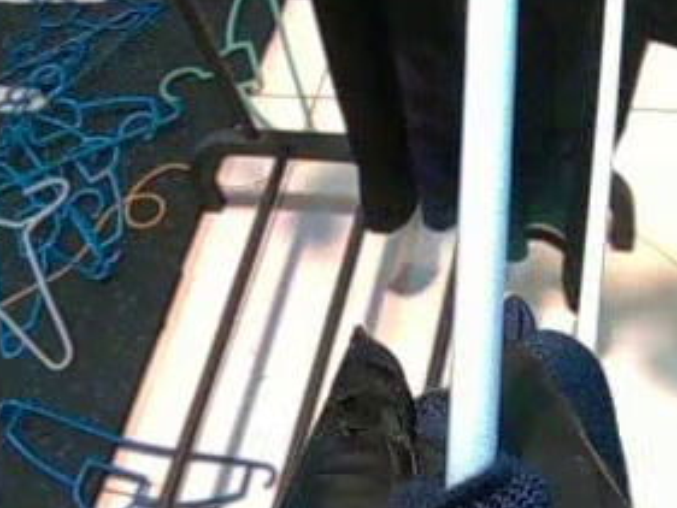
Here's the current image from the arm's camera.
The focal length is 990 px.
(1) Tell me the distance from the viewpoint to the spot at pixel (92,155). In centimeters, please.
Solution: Approx. 118.6 cm.
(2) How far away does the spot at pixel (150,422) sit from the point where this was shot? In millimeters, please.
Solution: Approx. 994 mm.
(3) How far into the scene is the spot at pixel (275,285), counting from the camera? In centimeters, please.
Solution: Approx. 106.6 cm.
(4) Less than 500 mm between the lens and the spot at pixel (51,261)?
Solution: No.
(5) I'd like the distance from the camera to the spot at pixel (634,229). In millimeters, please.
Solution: Approx. 1009 mm.
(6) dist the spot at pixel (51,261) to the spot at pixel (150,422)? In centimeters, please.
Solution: Approx. 24.6 cm.
